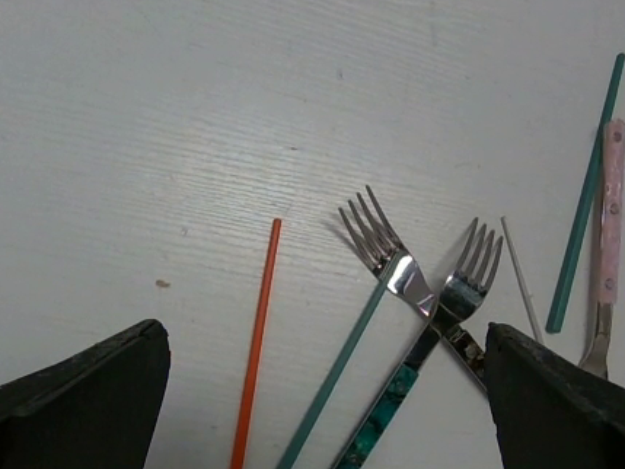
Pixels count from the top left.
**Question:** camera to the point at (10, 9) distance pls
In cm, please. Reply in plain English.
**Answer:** The distance between the camera and the point at (10, 9) comes out to 30.4 cm.

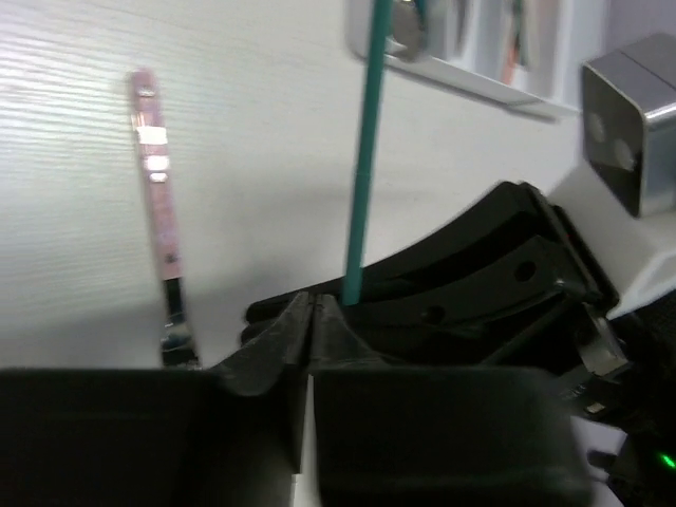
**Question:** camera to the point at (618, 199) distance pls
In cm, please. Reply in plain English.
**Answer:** The distance between the camera and the point at (618, 199) comes out to 13.2 cm.

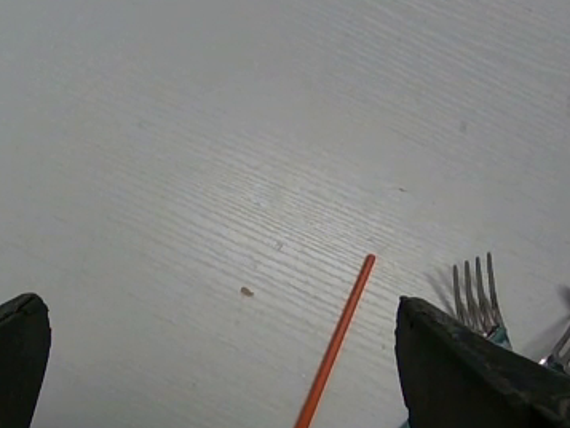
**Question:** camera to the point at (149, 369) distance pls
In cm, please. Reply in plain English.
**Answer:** The distance between the camera and the point at (149, 369) comes out to 31.2 cm.

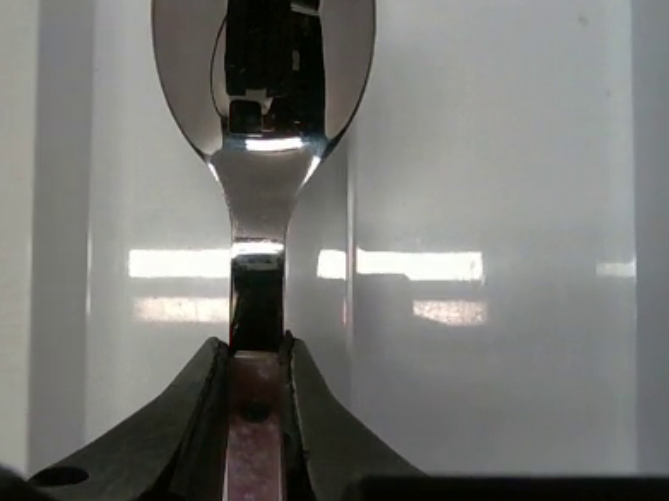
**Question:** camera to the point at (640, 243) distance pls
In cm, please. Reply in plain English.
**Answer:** The distance between the camera and the point at (640, 243) comes out to 19.0 cm.

